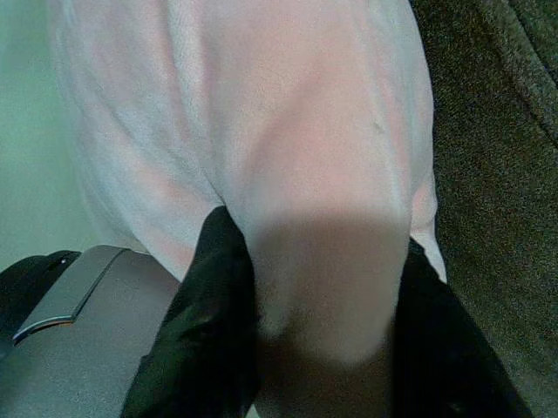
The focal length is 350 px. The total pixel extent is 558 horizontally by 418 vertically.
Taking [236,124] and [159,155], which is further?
[159,155]

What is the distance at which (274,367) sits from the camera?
63mm

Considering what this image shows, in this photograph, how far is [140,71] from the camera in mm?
95

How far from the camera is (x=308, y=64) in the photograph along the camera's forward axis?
2.47 inches

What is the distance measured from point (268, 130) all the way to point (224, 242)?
22 mm

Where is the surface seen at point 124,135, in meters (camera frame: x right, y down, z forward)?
(-0.049, -0.023, 0.112)

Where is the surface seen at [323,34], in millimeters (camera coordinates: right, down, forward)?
(8, -32, 64)

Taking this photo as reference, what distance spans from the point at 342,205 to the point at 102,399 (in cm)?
11.8

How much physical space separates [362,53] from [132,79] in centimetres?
6.6

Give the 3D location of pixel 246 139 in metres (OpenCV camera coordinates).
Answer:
(-0.006, -0.013, 0.065)

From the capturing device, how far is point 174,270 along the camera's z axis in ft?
0.413

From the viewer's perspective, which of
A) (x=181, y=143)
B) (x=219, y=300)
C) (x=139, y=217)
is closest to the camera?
(x=219, y=300)

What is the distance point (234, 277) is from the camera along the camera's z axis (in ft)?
0.196

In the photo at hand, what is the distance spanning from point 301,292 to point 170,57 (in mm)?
64

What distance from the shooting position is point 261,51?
65 millimetres

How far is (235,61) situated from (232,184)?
24mm

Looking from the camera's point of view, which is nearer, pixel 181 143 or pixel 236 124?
pixel 236 124

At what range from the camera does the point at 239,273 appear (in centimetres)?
6.1

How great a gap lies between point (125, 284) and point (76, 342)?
2.7 centimetres

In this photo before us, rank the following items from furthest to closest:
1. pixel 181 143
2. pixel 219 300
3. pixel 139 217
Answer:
pixel 139 217, pixel 181 143, pixel 219 300

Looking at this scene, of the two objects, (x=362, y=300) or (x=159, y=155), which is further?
(x=159, y=155)

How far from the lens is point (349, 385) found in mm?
58

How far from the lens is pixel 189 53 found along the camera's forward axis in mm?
78
